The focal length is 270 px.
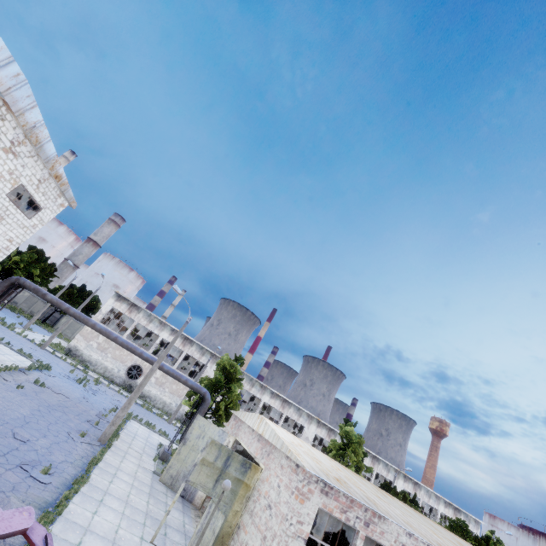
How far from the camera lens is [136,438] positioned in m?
20.8

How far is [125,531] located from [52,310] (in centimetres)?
5979

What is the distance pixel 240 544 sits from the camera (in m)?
10.1

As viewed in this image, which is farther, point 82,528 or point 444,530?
point 444,530

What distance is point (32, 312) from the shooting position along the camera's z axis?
5109cm

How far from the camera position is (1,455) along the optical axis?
10117mm

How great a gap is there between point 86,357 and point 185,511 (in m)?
29.3

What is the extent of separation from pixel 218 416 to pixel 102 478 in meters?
10.8

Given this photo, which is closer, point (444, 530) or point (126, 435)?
point (444, 530)

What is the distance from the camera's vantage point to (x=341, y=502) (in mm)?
9188

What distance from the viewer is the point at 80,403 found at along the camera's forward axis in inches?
822

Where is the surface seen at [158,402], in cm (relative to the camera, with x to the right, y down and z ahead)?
(-1556, 1753, 3703)

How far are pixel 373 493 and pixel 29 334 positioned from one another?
4200 cm

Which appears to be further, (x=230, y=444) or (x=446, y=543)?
(x=230, y=444)

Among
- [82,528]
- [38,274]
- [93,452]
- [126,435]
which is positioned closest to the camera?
[82,528]

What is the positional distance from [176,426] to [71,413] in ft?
60.1

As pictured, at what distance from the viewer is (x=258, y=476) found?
38.5ft

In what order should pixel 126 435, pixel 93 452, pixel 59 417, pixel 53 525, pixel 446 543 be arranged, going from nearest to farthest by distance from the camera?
pixel 53 525
pixel 446 543
pixel 93 452
pixel 59 417
pixel 126 435

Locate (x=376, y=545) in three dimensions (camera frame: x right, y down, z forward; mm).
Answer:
(4497, 11825, 11844)

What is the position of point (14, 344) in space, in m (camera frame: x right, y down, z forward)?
(-24.84, 6.86, 26.28)

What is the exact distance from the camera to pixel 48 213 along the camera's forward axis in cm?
1864

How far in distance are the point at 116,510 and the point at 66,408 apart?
34.6ft

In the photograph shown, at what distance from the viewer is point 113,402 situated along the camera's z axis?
27281 mm
